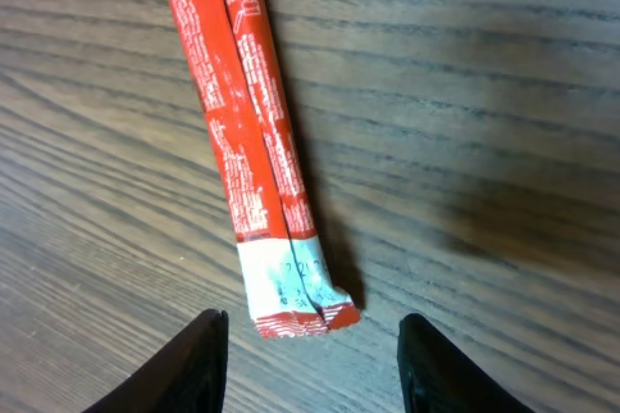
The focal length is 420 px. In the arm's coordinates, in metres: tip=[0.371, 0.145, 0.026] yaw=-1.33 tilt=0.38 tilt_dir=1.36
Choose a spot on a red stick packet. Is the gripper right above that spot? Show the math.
Red stick packet: pixel (299, 308)
Spot straight below the gripper: (354, 269)
Offset right in the picture ≈ -0.013 m
Offset up in the picture ≈ -0.009 m
Picture right, in the arm's axes = (cos(yaw), sin(yaw)) = (cos(-1.33), sin(-1.33)) = (0.238, -0.971)
Picture up, in the arm's axes = (-sin(yaw), cos(yaw)) = (0.971, 0.238)
Move = offset right × picture right + offset up × picture up = -0.013 × (0.238, -0.971) + (-0.009) × (0.971, 0.238) = (-0.012, 0.010) m
Goal = tip + move = (0.371, 0.145) + (-0.012, 0.010) = (0.359, 0.155) m
Distance to move = √((-0.012)² + 0.010²) = 0.016 m
Lined up (within 0.02 m)? 0.016 < 0.02, so yes
